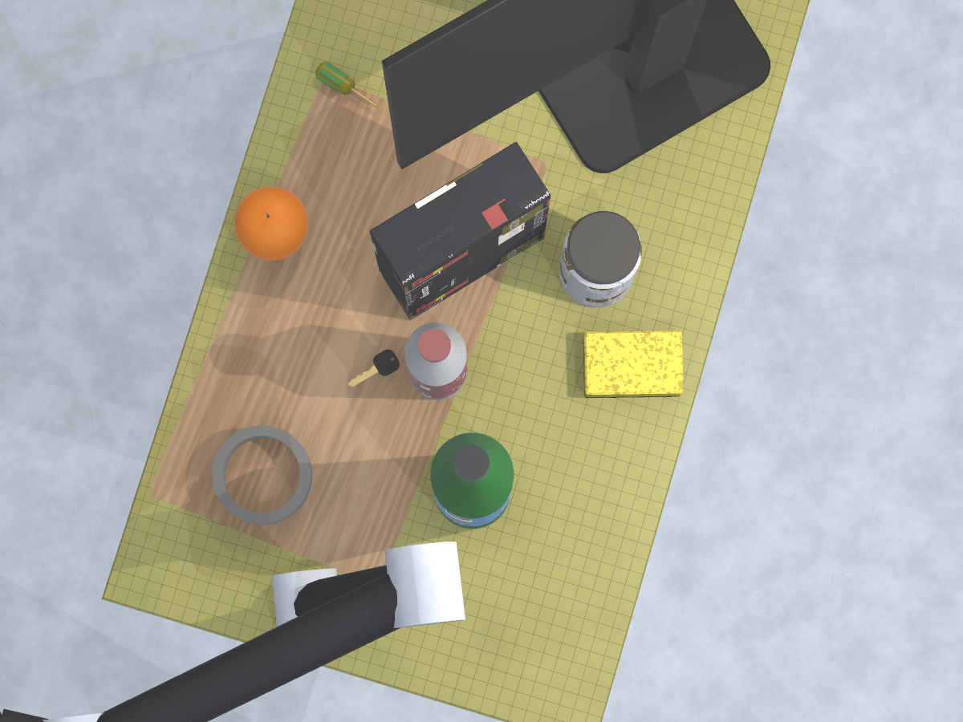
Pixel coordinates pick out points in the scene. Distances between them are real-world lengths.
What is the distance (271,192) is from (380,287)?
0.483 ft

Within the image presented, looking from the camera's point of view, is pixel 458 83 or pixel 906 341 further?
pixel 906 341

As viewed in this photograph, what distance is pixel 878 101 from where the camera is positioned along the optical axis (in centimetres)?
311.4

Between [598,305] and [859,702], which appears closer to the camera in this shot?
[598,305]

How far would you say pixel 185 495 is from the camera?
7.046 ft

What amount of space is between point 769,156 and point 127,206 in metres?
0.920

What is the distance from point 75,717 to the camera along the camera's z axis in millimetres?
1796

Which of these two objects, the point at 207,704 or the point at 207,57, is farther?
the point at 207,57

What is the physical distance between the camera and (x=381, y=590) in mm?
1753

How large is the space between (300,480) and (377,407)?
10.8 centimetres

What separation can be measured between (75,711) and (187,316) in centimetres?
57.2

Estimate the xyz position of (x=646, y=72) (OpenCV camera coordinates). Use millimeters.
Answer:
(161, -282, 2120)

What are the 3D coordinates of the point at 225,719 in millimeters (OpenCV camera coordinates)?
(-354, 496, 2989)

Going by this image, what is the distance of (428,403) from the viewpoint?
7.090 ft

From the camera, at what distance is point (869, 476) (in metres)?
3.039

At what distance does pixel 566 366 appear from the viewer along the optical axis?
7.109 ft

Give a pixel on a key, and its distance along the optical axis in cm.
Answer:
(379,367), 216.2 cm

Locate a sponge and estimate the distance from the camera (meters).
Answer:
(633,364), 2.137 meters

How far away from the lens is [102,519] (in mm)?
3027
